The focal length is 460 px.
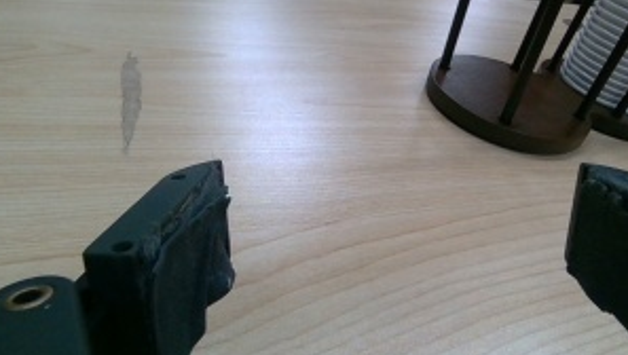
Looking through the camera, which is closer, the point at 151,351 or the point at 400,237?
the point at 151,351

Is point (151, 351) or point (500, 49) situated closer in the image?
point (151, 351)

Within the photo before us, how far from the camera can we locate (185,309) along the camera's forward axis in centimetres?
7.7

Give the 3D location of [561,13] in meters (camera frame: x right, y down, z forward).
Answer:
(0.307, -0.203, 0.543)

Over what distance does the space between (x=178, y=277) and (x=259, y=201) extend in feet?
0.378

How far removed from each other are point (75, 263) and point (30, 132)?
7.7 cm

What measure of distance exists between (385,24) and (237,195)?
0.254 m

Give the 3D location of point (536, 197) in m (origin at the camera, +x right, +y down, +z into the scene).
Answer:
(0.113, 0.010, 0.224)

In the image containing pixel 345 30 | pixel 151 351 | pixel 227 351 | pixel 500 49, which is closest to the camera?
pixel 151 351

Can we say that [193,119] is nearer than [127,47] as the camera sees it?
Yes

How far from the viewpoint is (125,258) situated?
2.53 inches

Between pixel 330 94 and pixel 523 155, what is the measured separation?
0.117m

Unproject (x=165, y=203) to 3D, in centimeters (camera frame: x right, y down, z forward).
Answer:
(-2.4, 0.4, 7.8)

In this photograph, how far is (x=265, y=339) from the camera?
14.2 centimetres

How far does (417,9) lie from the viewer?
43.3 centimetres

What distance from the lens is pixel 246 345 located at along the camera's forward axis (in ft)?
0.459

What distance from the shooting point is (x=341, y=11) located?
0.388m

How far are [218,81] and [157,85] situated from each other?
32 millimetres

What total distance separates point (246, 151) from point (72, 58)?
0.114 meters

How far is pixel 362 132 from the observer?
9.60 inches

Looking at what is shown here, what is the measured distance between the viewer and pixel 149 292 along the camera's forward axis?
67 mm

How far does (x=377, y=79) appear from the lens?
29.8 centimetres

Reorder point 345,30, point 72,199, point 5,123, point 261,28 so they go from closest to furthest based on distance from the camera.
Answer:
point 72,199 → point 5,123 → point 261,28 → point 345,30
